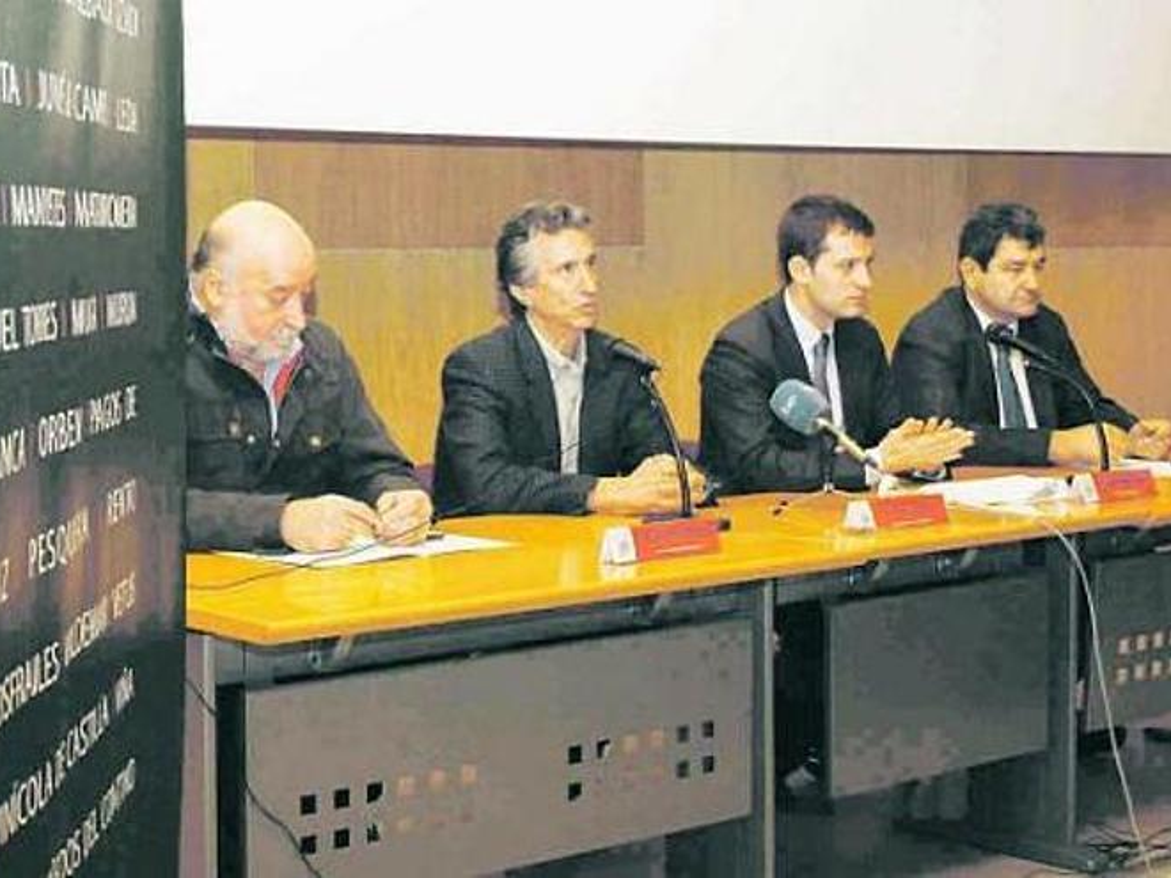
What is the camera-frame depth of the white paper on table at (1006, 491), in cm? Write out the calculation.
Edge pixels: (925, 491), (1072, 491)
Actual size across the view ≈ 32.6 cm
Apparent size = 1072 - 925 = 147 px
Focal length ≈ 2160 px
Depth = focal length * actual size / apparent size = 2160 * 32.6 / 147 = 479.0 cm
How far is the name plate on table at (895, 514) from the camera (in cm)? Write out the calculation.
Edge pixels: (844, 514), (947, 506)
Actual size across the view ≈ 20.9 cm
Apparent size = sqrt((947 - 844)^2 + (514 - 506)^2) = 103 px
Depth = focal length * actual size / apparent size = 2160 * 20.9 / 103 = 438.3 cm
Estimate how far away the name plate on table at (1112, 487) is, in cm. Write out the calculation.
Edge pixels: (1070, 490), (1156, 480)
Actual size across the view ≈ 19.2 cm
Apparent size = sqrt((1156 - 1070)^2 + (490 - 480)^2) = 87 px
Depth = focal length * actual size / apparent size = 2160 * 19.2 / 87 = 476.7 cm
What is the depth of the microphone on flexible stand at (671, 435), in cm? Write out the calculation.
Edge pixels: (618, 337), (693, 515)
Actual size across the view ≈ 38.2 cm
Apparent size = sqrt((693 - 618)^2 + (515 - 337)^2) = 193 px
Depth = focal length * actual size / apparent size = 2160 * 38.2 / 193 = 427.5 cm
